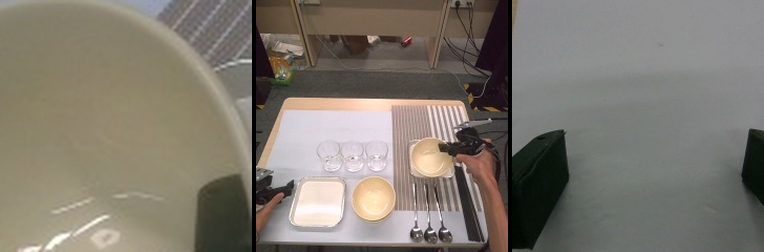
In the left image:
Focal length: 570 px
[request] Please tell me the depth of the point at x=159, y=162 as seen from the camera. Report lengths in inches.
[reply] 5.7 in
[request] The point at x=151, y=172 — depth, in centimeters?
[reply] 15.1 cm
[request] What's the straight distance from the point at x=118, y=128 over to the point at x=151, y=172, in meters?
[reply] 0.015 m
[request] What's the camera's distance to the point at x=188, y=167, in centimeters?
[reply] 13.7 cm
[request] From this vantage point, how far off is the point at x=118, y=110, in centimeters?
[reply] 14.5 cm
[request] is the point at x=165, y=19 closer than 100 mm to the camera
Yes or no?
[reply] no
